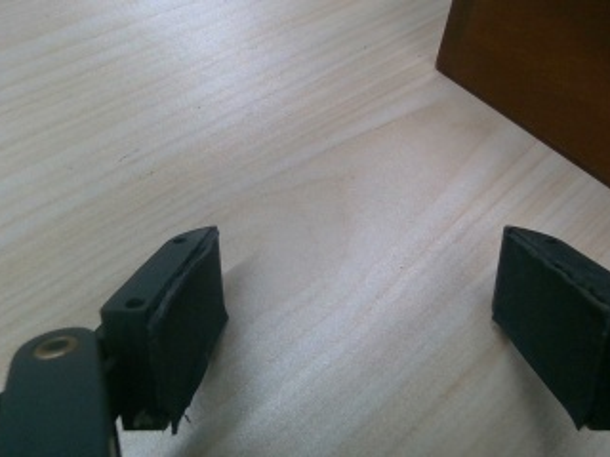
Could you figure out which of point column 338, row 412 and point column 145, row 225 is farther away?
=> Point column 145, row 225
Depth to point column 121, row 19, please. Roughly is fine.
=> 176 millimeters
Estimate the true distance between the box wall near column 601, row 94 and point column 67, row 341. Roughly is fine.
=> 141 millimeters
